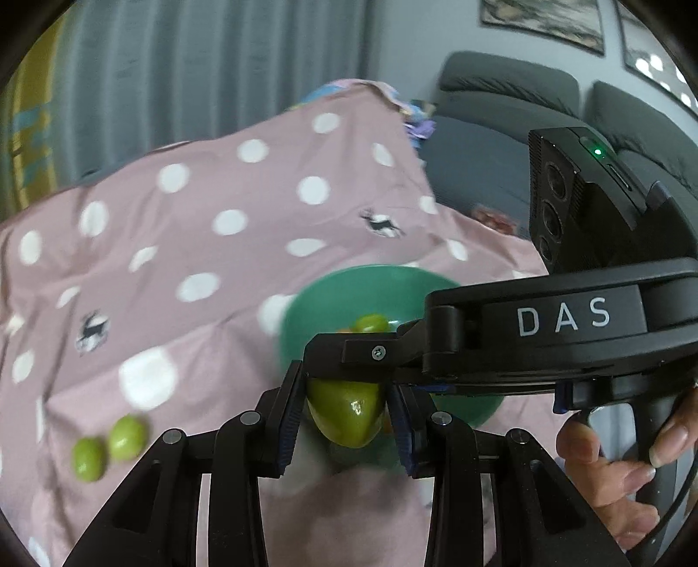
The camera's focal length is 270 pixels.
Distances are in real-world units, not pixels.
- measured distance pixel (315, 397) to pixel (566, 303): 9.8 centimetres
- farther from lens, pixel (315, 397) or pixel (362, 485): Pixel (362, 485)
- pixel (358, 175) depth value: 58.1 centimetres
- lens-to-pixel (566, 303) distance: 3.5 centimetres
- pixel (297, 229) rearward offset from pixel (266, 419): 44.3 centimetres
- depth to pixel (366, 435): 10.4 centimetres
